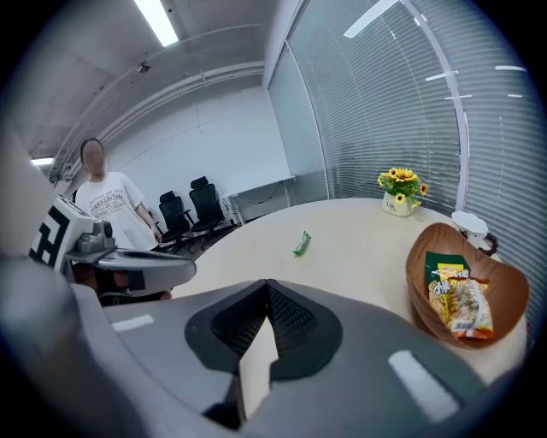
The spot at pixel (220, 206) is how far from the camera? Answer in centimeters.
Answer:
225.2
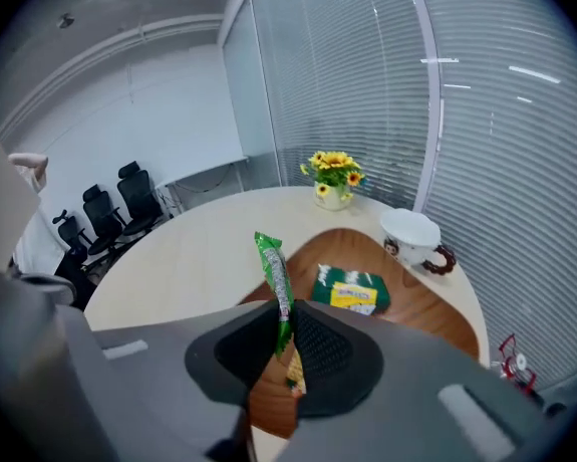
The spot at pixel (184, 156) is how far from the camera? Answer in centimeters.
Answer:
167.5
